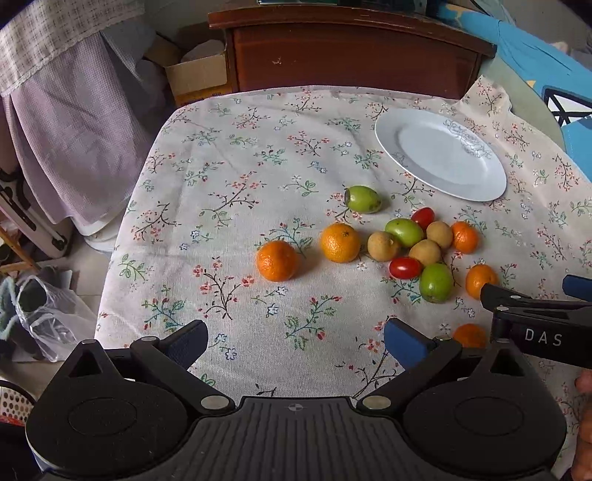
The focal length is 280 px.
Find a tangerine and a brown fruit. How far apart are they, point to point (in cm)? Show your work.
Tangerine: at (278, 261), depth ≈ 21.1 cm
Brown fruit: at (426, 251), depth ≈ 22.0 cm
Offset across the image ≈ 12.6 cm
Depth offset = 22.0 − 21.1 = 0.9 cm
Straight-line distance = √(offset across the image² + depth offset²) = √(12.6² + 0.9²) = 12.6 cm
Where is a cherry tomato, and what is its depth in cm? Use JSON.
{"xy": [403, 268], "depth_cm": 21.8}
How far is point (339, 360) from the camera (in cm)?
19.0
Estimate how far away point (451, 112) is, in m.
0.399
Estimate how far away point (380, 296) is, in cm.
21.7
